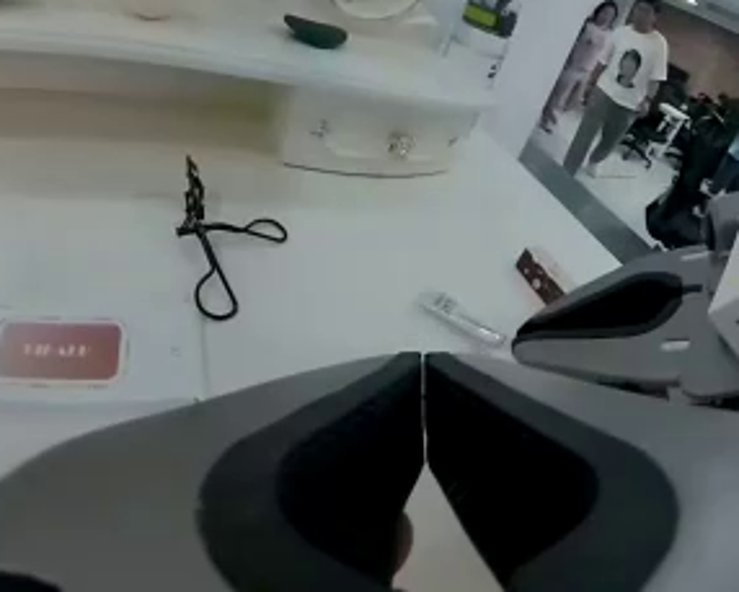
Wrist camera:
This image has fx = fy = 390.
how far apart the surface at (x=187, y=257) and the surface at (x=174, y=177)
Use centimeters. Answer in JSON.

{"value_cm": 7.8}

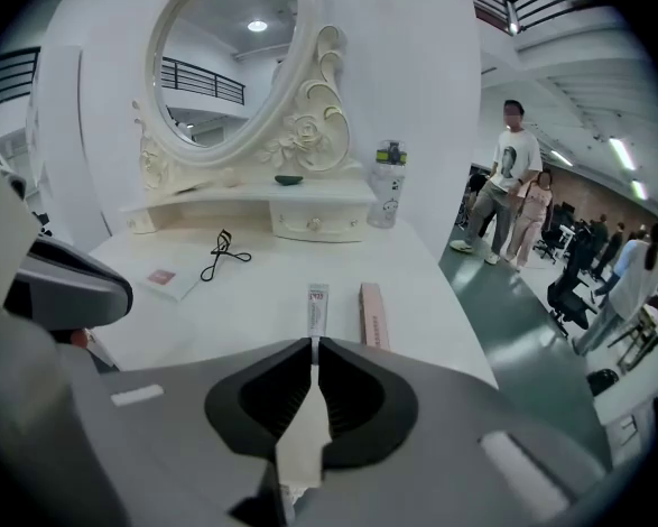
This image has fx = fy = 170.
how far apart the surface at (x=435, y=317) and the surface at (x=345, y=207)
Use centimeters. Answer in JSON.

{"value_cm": 19.8}

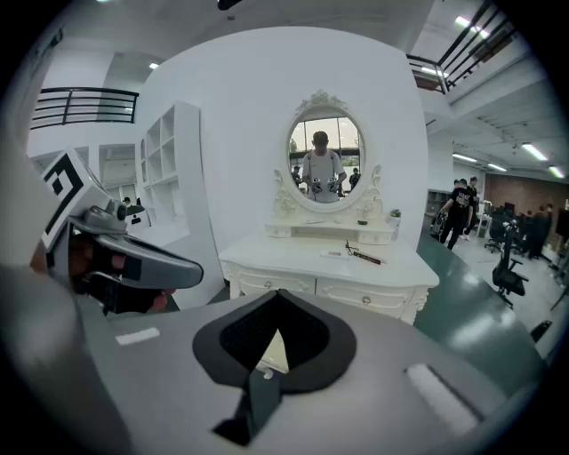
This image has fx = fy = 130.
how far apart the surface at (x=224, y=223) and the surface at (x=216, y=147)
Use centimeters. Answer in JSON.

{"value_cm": 66.5}

